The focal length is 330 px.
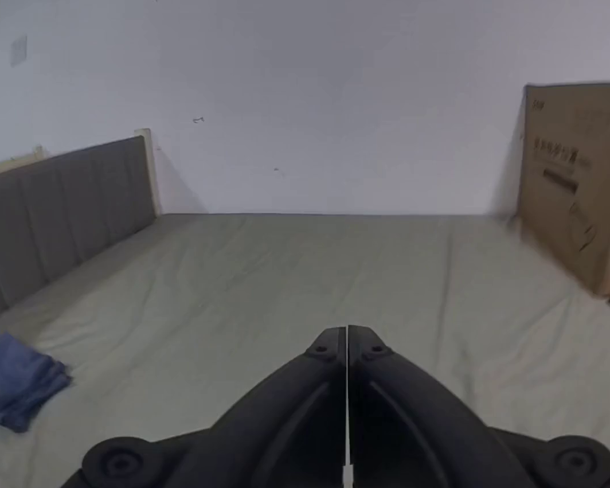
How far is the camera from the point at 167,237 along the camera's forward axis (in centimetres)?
112.2

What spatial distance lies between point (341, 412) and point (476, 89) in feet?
3.891

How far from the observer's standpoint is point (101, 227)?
40.67 inches

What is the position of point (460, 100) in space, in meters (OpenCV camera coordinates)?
(0.541, -0.496, 0.970)

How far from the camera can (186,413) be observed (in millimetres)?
445

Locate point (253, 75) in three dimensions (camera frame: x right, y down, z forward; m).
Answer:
(-0.207, -0.613, 1.092)

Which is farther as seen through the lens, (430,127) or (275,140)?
(275,140)

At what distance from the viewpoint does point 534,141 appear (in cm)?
88.7

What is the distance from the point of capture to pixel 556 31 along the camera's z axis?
0.756 metres

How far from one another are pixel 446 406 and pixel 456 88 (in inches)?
45.93

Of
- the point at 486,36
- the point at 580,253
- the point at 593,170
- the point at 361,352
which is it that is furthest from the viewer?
the point at 486,36

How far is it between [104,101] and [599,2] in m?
2.196

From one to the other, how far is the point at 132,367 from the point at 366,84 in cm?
106.5

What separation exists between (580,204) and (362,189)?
74.9cm

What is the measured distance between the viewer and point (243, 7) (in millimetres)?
986

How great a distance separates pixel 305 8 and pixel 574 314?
4.033 ft

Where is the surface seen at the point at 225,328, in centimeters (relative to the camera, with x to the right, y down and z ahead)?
(-16.2, 17.2, 63.9)

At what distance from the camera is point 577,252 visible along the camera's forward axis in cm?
65.5

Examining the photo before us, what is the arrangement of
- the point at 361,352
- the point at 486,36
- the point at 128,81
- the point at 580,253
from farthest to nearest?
the point at 128,81 > the point at 486,36 > the point at 580,253 > the point at 361,352

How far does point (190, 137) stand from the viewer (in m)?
1.247

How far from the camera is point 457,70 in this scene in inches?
36.57

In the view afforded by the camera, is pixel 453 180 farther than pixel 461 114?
Yes

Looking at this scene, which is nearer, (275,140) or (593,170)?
(593,170)
